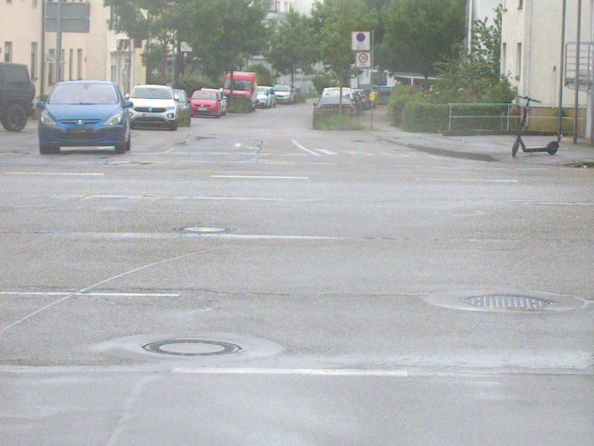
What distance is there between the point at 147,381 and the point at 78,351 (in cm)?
140

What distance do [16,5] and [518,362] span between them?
54.3 m

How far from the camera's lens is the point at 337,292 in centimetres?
1638

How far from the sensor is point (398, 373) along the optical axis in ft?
41.4

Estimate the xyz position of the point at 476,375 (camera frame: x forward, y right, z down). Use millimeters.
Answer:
(12555, 1162, 977)

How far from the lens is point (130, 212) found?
22561 mm

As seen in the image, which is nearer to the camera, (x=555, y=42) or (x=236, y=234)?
(x=236, y=234)

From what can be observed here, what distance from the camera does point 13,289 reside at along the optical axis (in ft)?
52.9

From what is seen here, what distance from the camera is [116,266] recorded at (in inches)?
703

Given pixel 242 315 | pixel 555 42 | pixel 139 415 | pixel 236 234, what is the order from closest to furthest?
pixel 139 415 < pixel 242 315 < pixel 236 234 < pixel 555 42

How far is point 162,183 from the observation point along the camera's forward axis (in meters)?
26.8

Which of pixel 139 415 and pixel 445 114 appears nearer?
pixel 139 415

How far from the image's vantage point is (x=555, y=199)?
25096 millimetres

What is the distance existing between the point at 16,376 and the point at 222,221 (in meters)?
9.56

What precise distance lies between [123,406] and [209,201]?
44.1 feet

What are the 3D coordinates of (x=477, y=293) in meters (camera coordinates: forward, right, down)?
(16.29, 1.52, 0.59)

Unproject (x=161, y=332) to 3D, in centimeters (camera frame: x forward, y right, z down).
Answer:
(1416, -99, 80)

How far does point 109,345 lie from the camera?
44.7 ft

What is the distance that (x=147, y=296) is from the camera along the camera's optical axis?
632 inches

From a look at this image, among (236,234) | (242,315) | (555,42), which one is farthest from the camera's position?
(555,42)

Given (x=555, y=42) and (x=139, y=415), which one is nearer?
(x=139, y=415)

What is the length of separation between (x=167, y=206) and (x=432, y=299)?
26.6ft

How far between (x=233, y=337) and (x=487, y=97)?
62282 mm
